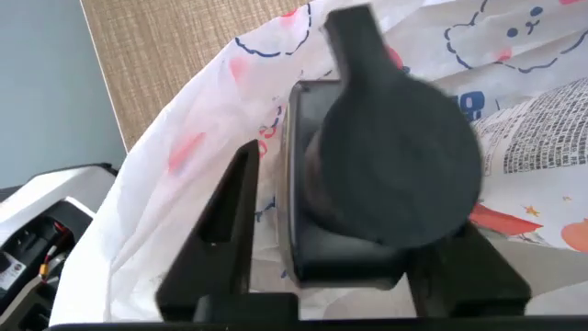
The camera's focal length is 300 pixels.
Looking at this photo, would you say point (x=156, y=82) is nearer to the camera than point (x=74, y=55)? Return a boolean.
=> true
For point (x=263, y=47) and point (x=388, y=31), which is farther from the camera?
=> point (x=388, y=31)
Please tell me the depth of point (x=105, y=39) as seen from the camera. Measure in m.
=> 0.173 m
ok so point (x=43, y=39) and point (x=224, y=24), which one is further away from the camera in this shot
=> point (x=43, y=39)
